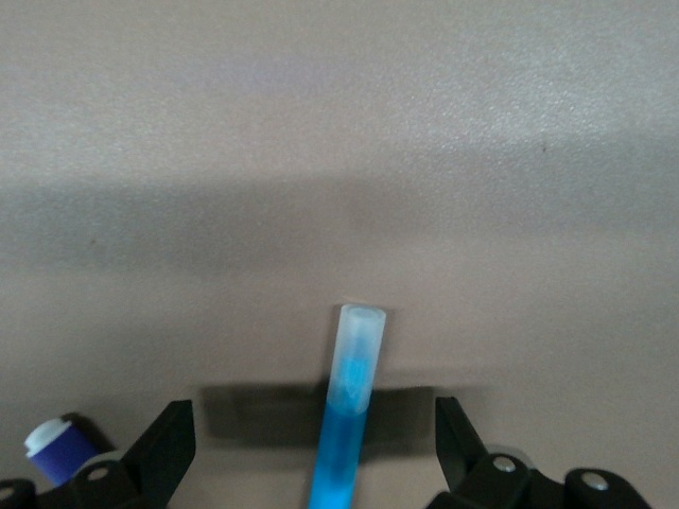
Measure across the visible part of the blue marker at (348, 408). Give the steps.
Physical size ≈ 1.4 cm
Edge pixels: (326, 405), (367, 412)
Size in pixels = √((367 − 326)² + (412 − 405)²) = 42 px
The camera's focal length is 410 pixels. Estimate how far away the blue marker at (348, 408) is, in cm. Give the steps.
Depth = focal length × physical size / size in pixels = 410 × 1.4 / 42 = 13.7 cm
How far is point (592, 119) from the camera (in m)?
0.130
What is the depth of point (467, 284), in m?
0.141
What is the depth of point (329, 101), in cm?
12.9
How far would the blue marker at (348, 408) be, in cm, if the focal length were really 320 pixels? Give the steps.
Depth = focal length × physical size / size in pixels = 320 × 1.4 / 42 = 10.7 cm
